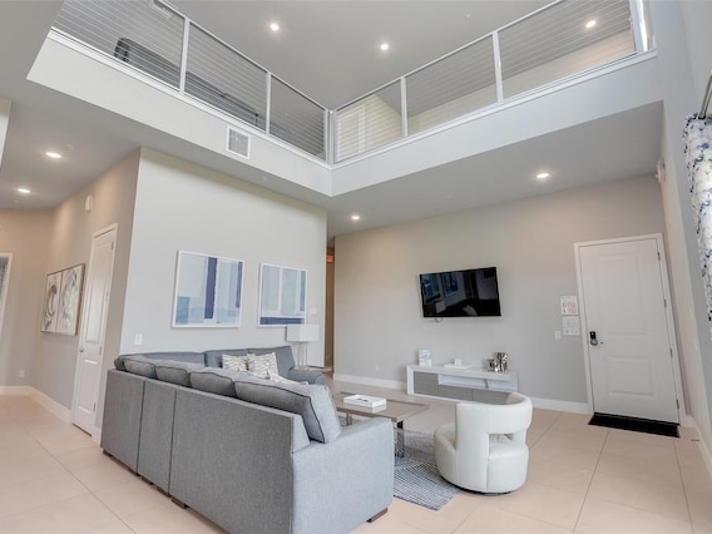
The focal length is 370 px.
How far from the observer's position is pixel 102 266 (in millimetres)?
4501

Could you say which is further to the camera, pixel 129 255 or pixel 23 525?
pixel 129 255

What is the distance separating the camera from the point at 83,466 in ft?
10.8

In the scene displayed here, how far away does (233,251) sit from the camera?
493 cm

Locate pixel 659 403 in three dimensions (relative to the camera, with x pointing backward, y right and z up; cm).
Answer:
(-470, 385, -173)

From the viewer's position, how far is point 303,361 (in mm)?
5787

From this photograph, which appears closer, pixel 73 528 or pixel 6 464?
pixel 73 528

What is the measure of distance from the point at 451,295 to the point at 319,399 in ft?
15.2

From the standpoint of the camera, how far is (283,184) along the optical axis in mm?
5254

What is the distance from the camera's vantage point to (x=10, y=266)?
6495mm

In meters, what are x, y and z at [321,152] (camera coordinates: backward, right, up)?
(-7.32, -0.69, 2.28)

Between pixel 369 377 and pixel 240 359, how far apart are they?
3.51 m

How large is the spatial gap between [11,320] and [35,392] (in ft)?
4.58

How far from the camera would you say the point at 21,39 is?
2614 millimetres

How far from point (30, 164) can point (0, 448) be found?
3.39 m

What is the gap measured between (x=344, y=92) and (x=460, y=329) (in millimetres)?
4773

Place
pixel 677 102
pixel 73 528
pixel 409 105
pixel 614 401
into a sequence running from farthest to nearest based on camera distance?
pixel 409 105, pixel 614 401, pixel 677 102, pixel 73 528

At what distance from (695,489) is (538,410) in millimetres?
2450

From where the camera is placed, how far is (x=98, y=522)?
2.42 m

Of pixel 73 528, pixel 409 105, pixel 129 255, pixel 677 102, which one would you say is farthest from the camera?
pixel 409 105

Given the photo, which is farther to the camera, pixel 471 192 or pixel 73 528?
pixel 471 192

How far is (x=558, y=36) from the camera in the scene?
18.6ft

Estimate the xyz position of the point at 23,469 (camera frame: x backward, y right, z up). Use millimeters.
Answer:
(-3194, -2907, -1767)
